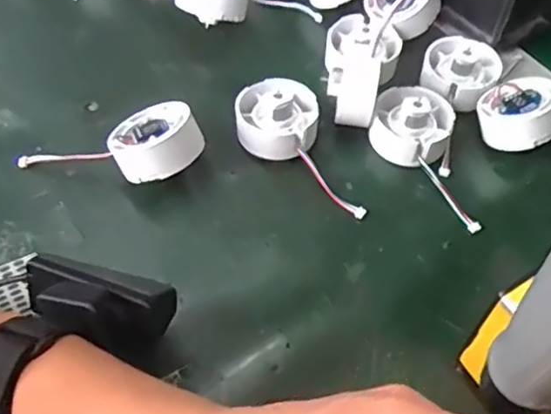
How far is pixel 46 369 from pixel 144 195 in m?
0.155

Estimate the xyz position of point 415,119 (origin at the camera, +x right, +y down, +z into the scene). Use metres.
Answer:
(0.094, -0.058, 0.409)

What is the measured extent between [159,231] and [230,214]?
4.4 cm

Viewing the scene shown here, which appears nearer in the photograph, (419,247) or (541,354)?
(541,354)

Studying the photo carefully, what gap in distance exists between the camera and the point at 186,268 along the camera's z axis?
361mm

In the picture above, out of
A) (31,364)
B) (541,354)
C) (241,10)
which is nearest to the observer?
(541,354)

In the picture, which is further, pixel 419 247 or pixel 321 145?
pixel 321 145

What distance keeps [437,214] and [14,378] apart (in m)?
0.253

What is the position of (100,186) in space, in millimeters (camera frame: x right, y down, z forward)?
(-109, -13, 391)

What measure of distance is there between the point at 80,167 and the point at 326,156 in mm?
168

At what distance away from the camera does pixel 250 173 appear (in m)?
0.409

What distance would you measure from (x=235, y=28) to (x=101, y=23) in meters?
0.117

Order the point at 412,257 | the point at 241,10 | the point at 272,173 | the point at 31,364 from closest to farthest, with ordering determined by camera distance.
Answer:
the point at 31,364 → the point at 412,257 → the point at 272,173 → the point at 241,10

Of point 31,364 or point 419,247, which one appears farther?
point 419,247

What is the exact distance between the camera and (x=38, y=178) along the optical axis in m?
0.399

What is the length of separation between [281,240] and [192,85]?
0.171m

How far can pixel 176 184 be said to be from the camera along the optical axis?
0.394m

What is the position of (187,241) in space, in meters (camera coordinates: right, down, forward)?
(-0.052, 0.021, 0.373)

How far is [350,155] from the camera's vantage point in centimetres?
44.2

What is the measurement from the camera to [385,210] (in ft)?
1.297

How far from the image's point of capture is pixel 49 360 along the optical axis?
0.255 m

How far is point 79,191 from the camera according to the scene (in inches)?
15.40

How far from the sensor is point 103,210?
1.242 ft
